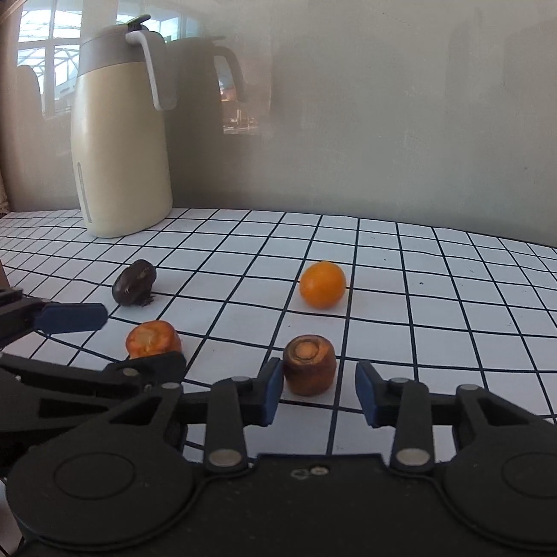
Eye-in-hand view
For the small tangerine at <322, 284>, the width is 1.4 inches.
Judging by eye, the small tangerine at <322, 284> is 8.8 inches from the camera.
